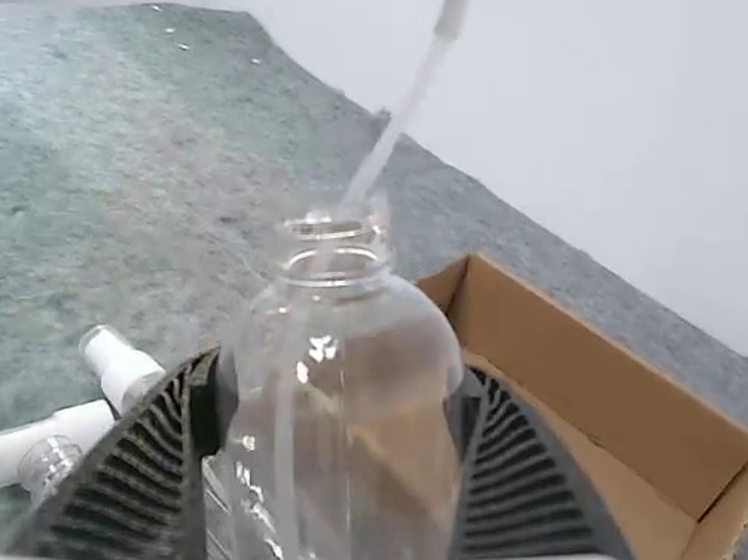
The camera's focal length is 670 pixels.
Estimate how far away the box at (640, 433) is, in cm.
28.4
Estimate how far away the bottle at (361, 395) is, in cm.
11.8
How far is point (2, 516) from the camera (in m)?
0.22
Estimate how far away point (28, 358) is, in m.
0.28
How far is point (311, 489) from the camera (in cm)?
11.6
